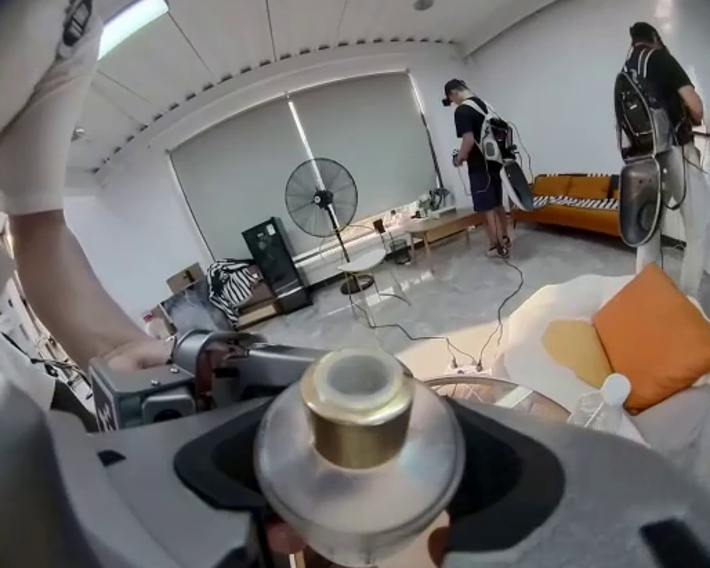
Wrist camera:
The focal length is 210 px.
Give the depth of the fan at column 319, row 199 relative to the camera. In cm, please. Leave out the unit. 214.5
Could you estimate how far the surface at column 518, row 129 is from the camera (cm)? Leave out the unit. 216.0
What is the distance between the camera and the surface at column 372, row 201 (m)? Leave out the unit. 2.923
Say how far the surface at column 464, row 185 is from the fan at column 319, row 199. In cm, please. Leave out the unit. 224.6
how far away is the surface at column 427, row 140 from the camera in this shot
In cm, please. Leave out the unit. 278.1
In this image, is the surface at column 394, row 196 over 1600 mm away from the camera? Yes.
